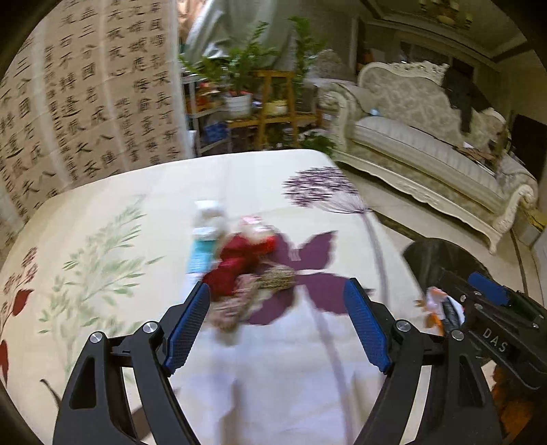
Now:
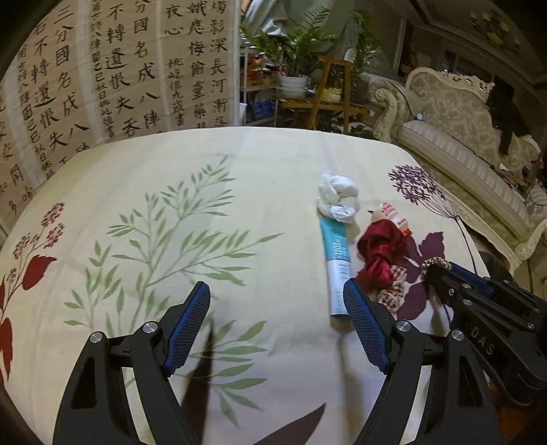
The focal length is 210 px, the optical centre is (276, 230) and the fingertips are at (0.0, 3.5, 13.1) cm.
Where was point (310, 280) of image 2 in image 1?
[180, 289]
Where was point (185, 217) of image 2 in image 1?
[107, 251]
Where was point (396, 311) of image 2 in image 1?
[246, 317]
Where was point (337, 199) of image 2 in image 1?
[201, 222]
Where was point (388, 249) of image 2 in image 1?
[238, 260]
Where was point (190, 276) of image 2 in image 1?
[105, 293]
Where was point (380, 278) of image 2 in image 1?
[216, 288]
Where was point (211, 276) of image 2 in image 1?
[115, 292]
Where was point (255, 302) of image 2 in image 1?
[138, 308]
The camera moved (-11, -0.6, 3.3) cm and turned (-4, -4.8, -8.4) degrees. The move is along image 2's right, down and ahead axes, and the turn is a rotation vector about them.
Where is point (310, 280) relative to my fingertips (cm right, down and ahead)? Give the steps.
Same point in image 1: (180, 289)
Lens distortion: too large to triangulate
Depth ≈ 15.0 cm
Right of the camera = (x - centre x) * depth / focal length = (310 - 276) * 15.0 / 210 = 2.4 cm
Down from the camera = (y - centre y) * depth / focal length = (280 - 230) * 15.0 / 210 = 3.6 cm
Offset = (right, down, depth) - fingertips = (2.4, 3.6, 15.0) - (0.0, 3.5, 13.1) = (2.4, 0.1, 1.9) cm
Between the fingers? no
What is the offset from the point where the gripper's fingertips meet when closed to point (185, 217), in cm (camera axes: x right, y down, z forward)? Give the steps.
Same point in image 1: (107, 251)
Lens distortion: too large to triangulate
Depth ≈ 18.6 cm
Right of the camera ≈ -8.6 cm
Down from the camera ≈ -1.2 cm
Offset = (right, down, depth) - fingertips = (-8.6, -1.2, 18.6) - (0.0, 3.5, 13.1) = (-8.6, -4.7, 5.5) cm
Between the fingers? no
